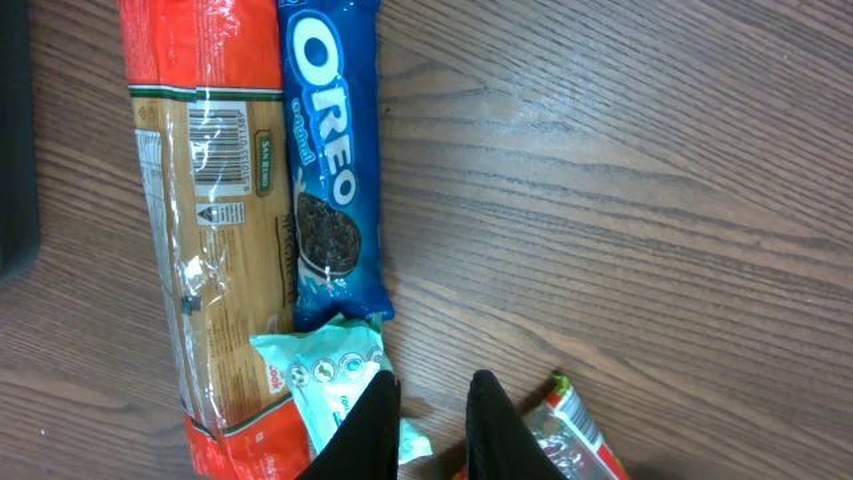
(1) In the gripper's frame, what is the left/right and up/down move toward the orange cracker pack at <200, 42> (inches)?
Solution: left by 3.9 in and up by 2.7 in
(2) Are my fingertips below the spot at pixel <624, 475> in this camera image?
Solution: no
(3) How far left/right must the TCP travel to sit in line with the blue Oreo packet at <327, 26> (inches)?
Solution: left by 1.8 in
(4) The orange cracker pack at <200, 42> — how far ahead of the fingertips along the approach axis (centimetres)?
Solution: approx. 13.5 cm
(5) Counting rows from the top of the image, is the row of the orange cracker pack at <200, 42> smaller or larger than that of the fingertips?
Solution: smaller
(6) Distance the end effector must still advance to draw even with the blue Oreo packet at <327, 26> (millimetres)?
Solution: approx. 147 mm
